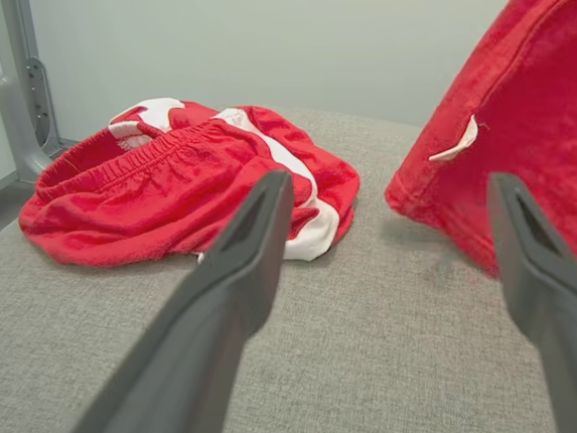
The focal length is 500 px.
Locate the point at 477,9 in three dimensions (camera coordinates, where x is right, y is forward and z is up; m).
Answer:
(0.277, 0.668, 0.305)

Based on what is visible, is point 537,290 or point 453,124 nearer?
point 537,290

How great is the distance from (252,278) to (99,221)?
0.836 ft

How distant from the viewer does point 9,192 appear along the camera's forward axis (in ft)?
3.08

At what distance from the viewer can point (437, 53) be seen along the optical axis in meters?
0.72

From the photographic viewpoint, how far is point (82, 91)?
0.97m

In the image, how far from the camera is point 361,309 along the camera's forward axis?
0.917ft

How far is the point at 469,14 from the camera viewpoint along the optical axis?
676 millimetres

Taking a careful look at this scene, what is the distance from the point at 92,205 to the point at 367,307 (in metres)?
0.18

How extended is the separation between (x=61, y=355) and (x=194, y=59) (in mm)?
684

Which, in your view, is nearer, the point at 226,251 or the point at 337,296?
the point at 226,251

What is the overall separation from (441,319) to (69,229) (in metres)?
0.23

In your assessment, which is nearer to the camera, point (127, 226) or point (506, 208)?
point (506, 208)

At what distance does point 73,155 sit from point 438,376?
274 mm

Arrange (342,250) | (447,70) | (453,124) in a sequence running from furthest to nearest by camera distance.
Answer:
1. (447,70)
2. (342,250)
3. (453,124)

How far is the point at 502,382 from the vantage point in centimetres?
24.1

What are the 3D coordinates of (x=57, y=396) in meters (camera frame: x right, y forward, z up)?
(-0.103, 0.250, -0.080)

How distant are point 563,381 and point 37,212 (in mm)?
332

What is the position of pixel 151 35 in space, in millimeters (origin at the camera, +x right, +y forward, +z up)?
(-233, 863, 311)

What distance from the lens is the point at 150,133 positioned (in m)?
0.37

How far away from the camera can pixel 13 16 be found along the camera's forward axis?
88.1 cm

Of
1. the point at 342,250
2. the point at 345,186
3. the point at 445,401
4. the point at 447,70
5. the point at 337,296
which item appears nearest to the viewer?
the point at 445,401

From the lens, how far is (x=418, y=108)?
0.78m
